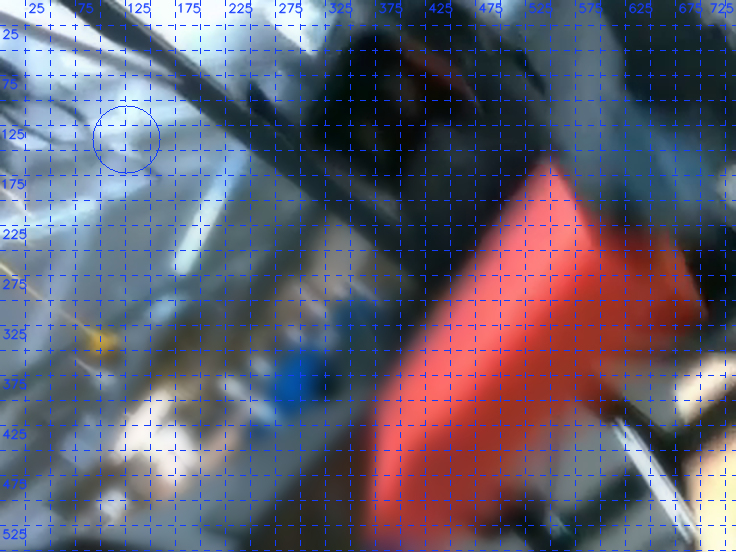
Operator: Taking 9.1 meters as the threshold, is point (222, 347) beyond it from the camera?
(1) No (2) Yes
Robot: (1)
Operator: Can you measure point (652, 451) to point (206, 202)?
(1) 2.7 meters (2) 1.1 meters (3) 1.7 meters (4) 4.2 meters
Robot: (4)
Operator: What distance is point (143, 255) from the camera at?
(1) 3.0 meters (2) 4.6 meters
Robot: (2)
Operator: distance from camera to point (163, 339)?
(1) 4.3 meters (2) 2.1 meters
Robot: (1)
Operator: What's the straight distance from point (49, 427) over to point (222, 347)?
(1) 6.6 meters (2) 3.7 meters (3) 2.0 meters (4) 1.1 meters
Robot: (4)
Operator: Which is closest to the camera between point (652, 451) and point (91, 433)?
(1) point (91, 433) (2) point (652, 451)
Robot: (2)
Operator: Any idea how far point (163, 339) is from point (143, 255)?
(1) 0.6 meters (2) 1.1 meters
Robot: (1)
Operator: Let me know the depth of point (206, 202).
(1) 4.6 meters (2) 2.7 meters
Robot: (1)
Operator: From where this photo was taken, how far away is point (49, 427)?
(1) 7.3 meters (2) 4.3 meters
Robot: (2)
